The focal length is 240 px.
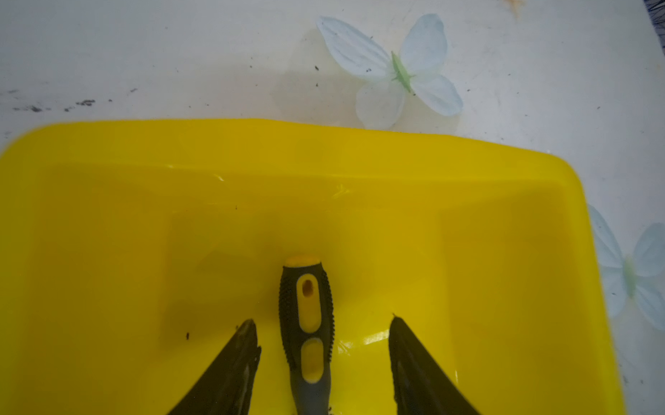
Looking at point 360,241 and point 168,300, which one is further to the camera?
point 360,241

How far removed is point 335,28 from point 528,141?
177 mm

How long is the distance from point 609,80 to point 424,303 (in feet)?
0.952

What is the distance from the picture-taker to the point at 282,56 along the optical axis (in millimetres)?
155

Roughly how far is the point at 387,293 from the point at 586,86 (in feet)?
0.892

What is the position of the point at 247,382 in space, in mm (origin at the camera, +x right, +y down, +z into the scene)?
(-26, 50, 75)

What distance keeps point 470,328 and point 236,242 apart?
0.469 feet

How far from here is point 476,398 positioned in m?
0.146

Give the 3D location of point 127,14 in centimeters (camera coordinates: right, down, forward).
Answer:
(-12.0, -10.6, 13.3)

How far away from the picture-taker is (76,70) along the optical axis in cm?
12.3

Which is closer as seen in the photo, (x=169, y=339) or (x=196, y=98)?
(x=169, y=339)

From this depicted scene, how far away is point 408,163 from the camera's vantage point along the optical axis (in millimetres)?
90

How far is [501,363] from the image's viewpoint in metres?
0.131

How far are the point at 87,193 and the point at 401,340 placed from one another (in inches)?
4.34

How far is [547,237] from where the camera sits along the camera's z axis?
105 millimetres

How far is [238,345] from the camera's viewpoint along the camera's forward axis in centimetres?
7.6

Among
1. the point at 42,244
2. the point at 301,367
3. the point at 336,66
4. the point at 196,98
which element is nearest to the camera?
the point at 42,244

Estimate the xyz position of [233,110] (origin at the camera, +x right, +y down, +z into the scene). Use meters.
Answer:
(-0.060, -0.055, 0.141)

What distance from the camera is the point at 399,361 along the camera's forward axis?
8.7 centimetres

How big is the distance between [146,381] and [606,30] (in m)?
0.463

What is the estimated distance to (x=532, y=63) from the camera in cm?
21.7

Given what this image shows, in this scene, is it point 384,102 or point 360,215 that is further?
point 384,102

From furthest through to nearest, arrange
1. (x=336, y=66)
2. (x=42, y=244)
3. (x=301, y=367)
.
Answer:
(x=336, y=66), (x=301, y=367), (x=42, y=244)
